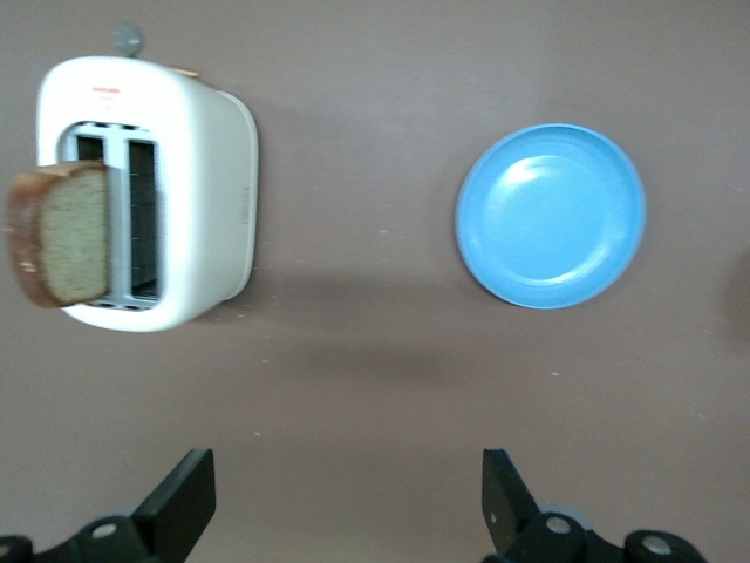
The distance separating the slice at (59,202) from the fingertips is 291 millimetres.
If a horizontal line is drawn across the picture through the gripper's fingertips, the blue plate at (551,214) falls above it.
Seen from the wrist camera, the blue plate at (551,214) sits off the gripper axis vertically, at 112 millimetres up.
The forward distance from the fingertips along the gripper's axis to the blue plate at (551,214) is 349 millimetres.
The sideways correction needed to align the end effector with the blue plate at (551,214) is 201 millimetres to the right.
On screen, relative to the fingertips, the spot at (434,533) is lower.
